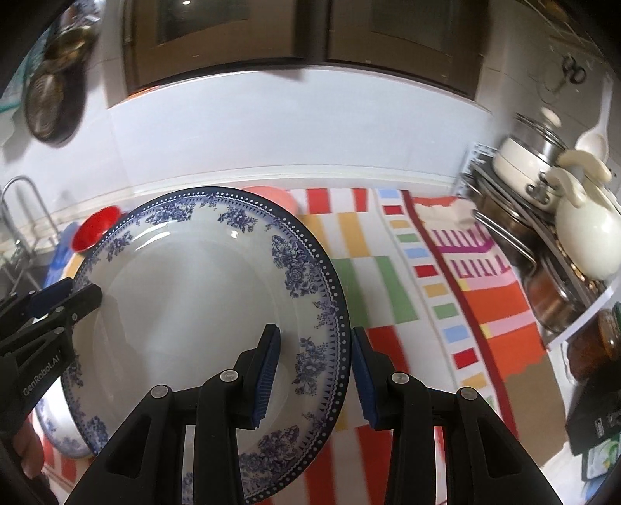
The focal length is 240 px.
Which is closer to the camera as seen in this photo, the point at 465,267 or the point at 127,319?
the point at 127,319

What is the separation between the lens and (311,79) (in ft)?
0.983

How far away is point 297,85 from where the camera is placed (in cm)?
30.5

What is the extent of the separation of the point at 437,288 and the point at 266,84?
1.362 ft

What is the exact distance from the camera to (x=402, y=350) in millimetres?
257

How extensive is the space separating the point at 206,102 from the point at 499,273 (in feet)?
1.976

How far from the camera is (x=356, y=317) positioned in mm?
285

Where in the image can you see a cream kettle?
(582, 233)

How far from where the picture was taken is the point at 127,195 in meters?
0.391

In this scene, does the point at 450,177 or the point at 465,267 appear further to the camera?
the point at 450,177

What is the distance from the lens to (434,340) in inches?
10.40

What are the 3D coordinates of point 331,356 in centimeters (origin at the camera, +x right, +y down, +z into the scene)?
(0.9, 4.3, 11.1)

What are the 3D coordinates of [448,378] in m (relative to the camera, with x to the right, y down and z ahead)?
(0.161, 0.133, 0.230)

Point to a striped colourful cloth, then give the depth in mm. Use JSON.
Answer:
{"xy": [446, 291], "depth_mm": 316}

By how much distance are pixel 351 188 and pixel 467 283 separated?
0.273 metres

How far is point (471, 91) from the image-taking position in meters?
0.346

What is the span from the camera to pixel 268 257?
0.144 m

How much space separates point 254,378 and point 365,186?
43.6cm

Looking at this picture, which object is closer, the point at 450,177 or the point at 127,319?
the point at 127,319
